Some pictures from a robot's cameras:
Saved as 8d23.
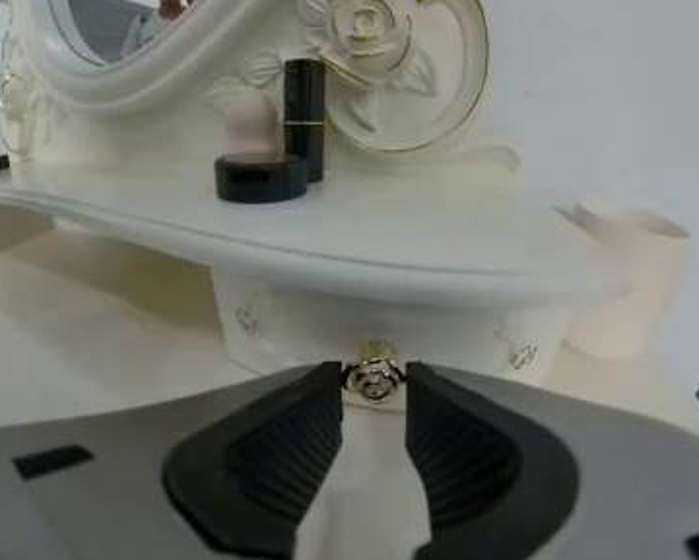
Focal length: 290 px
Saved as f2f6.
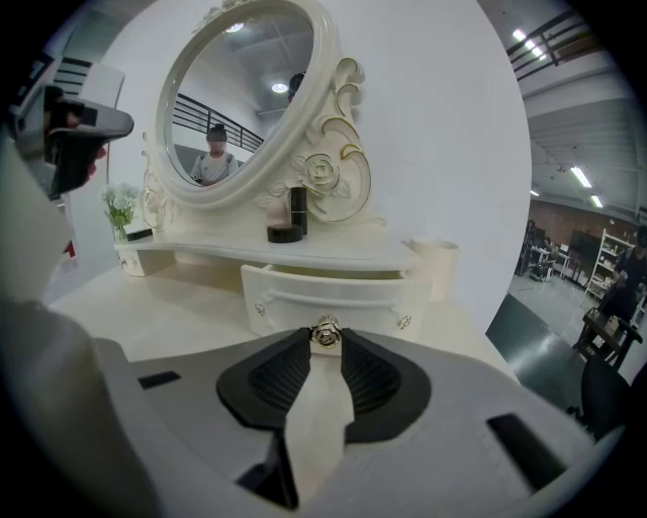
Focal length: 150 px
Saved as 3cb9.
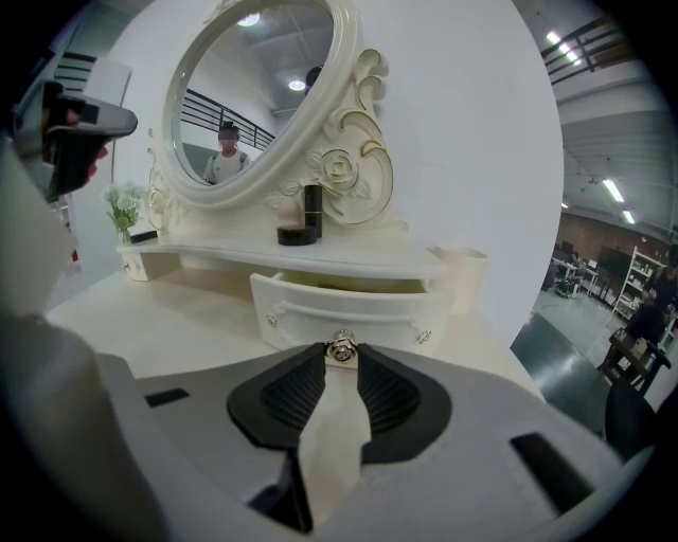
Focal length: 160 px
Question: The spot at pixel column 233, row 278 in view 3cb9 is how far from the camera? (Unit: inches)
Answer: 11.3

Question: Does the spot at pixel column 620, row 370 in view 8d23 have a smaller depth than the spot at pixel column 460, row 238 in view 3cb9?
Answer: Yep.

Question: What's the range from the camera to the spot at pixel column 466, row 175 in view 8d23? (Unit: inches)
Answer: 7.7

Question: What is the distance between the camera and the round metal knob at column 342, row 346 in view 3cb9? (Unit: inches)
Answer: 4.1

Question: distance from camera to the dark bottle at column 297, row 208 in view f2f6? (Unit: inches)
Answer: 9.0

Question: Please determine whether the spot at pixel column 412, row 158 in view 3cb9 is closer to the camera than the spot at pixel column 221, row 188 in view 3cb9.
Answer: Yep.

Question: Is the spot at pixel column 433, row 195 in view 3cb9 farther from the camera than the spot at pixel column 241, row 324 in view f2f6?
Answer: Yep.

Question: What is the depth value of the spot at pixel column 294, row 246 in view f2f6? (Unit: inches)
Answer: 7.4

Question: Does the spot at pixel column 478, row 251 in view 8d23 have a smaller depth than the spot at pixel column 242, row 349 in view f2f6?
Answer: Nope.

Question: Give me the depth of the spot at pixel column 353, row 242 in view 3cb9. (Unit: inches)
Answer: 8.3

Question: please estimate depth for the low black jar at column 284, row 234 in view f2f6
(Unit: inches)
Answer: 7.8

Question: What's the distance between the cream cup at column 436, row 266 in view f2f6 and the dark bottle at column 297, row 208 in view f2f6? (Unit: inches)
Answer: 8.9

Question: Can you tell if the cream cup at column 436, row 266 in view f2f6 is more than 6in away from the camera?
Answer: Yep.

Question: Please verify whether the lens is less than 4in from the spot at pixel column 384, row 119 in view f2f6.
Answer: Nope.

